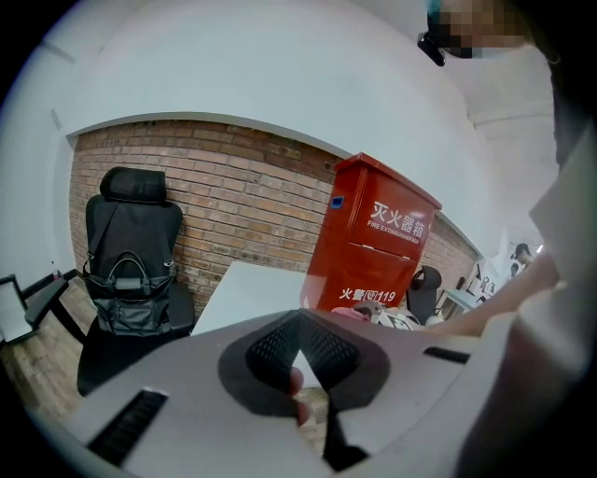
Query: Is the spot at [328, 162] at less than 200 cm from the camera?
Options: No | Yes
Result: Yes
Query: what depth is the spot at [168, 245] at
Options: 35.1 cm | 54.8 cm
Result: 54.8 cm
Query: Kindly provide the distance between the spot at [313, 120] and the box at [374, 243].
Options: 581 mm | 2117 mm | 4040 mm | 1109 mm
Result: 581 mm
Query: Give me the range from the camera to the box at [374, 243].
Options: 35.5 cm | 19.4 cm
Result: 35.5 cm
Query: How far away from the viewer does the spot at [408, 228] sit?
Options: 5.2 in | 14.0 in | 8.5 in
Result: 14.0 in
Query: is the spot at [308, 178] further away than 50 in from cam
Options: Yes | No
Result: No
